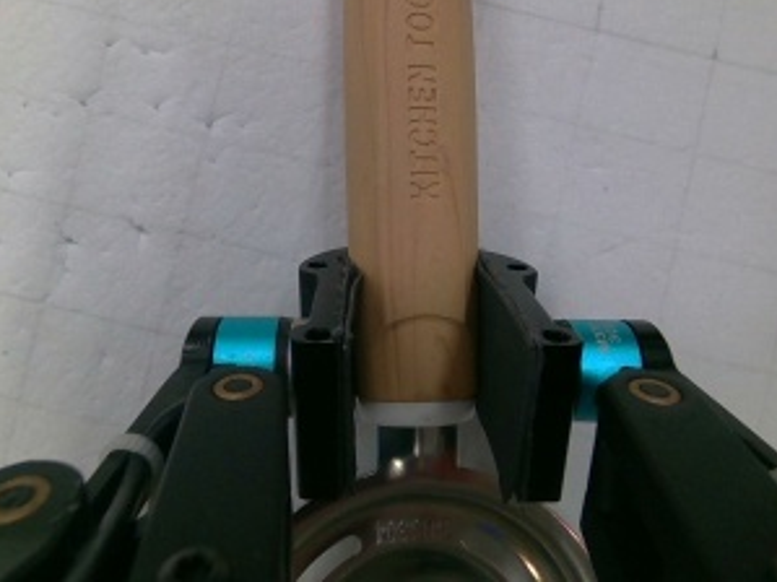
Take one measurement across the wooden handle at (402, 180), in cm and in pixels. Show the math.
Physical span ≈ 1.9 cm
Endpoints: (349, 180), (476, 180)
Span in pixels = 476 - 349 = 127 px
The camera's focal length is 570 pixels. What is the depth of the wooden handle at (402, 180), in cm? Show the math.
Distance from the camera = focal length · physical span / span in pixels = 570 · 1.9 / 127 = 8.5 cm
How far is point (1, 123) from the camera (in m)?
0.112
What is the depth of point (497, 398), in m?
0.078
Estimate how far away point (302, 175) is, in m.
0.111
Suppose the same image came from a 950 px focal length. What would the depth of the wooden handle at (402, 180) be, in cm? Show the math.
Distance from the camera = focal length · physical span / span in pixels = 950 · 1.9 / 127 = 14.2 cm
